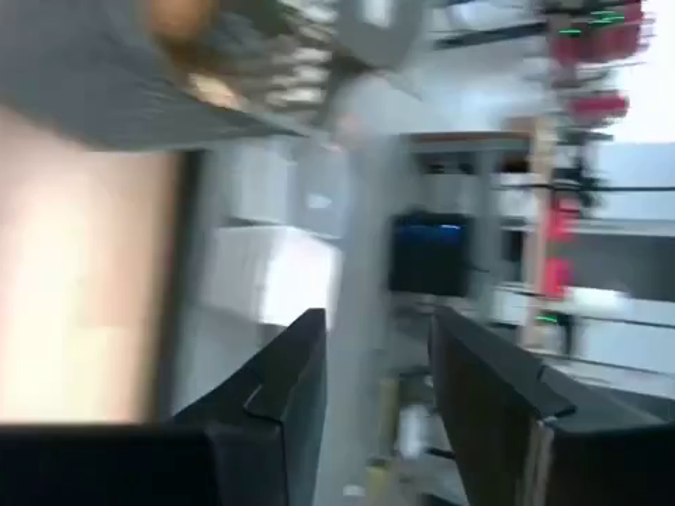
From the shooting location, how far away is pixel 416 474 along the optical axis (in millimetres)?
2880

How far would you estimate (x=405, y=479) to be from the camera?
288.2 cm

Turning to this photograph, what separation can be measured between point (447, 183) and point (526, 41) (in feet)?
3.601

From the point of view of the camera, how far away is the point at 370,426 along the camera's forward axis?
276.2 centimetres

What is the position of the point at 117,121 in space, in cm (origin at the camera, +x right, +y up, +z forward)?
(-10.6, 6.3, 21.7)

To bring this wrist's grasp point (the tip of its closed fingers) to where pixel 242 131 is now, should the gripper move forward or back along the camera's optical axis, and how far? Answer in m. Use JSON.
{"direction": "forward", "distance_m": 0.099}

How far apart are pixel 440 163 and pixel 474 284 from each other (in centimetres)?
91.8

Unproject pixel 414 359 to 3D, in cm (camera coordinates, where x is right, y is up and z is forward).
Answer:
(53.1, -73.7, 317.4)

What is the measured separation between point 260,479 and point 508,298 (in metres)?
2.959

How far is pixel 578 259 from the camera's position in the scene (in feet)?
10.457

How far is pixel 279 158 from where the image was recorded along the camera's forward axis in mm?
1560

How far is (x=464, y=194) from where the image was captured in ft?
9.985

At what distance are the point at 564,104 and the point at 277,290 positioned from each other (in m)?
2.796

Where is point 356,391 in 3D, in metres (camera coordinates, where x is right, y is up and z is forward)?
(0.106, -0.779, 2.570)

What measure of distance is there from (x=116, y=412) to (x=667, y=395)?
3.567 meters

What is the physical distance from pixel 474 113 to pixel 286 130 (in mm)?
3701

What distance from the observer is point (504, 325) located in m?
2.858

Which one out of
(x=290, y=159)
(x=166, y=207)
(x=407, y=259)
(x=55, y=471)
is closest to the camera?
(x=55, y=471)

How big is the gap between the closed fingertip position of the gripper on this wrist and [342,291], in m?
2.249

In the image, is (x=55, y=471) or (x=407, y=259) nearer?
(x=55, y=471)

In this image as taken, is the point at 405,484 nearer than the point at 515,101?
Yes

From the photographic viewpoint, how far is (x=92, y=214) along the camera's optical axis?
10.83 inches

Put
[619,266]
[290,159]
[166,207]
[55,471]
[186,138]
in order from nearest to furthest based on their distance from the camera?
1. [55,471]
2. [186,138]
3. [166,207]
4. [290,159]
5. [619,266]

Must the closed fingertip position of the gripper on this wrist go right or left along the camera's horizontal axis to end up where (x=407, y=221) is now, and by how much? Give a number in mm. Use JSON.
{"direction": "right", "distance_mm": 414}

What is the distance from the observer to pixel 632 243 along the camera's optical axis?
306.9 centimetres

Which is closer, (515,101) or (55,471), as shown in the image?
(55,471)

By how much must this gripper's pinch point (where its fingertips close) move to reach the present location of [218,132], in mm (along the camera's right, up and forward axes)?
(-65, 75, 102)
